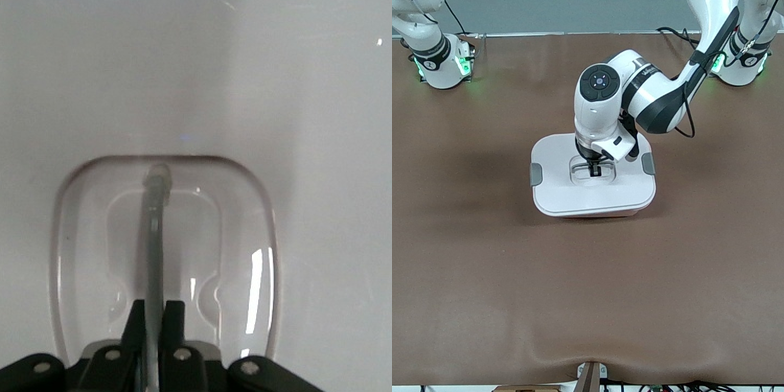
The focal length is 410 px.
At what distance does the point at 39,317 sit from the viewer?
19.5 centimetres

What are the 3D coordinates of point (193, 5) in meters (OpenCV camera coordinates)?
(-0.001, -0.075, 0.158)

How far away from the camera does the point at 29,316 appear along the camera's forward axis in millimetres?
194

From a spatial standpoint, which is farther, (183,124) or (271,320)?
(271,320)

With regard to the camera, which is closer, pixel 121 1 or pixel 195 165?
pixel 121 1

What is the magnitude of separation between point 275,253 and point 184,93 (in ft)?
0.273

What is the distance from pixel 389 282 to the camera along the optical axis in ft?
0.621

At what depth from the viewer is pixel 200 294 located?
0.191 metres

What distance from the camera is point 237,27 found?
16.2 centimetres

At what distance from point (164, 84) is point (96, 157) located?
0.145 ft

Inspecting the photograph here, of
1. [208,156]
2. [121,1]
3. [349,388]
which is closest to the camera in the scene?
[121,1]

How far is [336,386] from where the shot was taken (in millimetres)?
200

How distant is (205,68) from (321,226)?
0.087m

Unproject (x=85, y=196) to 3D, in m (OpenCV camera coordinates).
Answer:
(-0.051, 0.000, 0.186)

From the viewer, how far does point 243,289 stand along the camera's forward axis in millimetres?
192

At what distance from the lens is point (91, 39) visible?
164 millimetres

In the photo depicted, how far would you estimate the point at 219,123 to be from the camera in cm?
17.4

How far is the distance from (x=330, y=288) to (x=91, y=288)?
113 mm

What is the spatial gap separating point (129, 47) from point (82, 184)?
64mm

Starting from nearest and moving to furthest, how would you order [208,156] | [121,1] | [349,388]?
1. [121,1]
2. [208,156]
3. [349,388]

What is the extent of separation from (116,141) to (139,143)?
0.010 m

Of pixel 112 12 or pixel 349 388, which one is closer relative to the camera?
pixel 112 12

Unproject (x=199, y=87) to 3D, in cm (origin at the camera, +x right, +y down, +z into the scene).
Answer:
(0.1, -4.6, 16.9)
